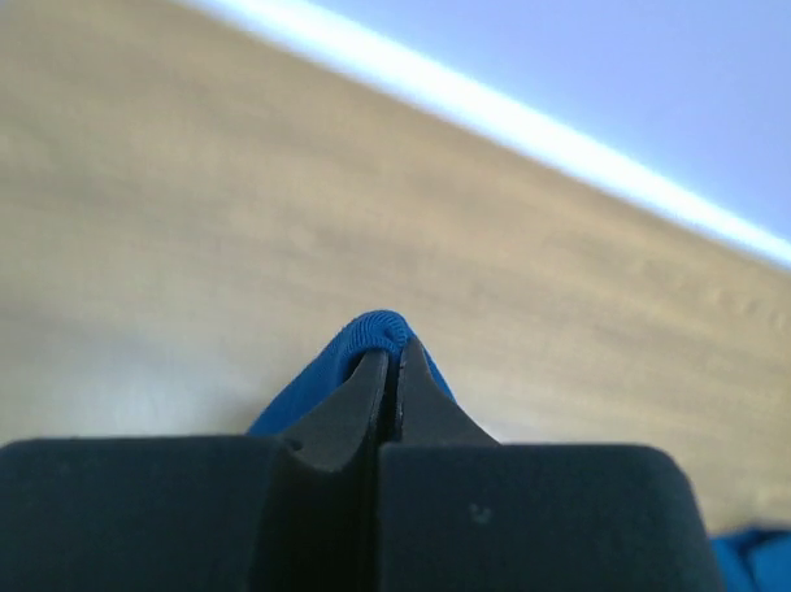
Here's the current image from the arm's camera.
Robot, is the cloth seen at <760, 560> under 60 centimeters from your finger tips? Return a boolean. true
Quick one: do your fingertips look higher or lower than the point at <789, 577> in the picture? higher
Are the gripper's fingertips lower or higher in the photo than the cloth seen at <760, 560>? higher
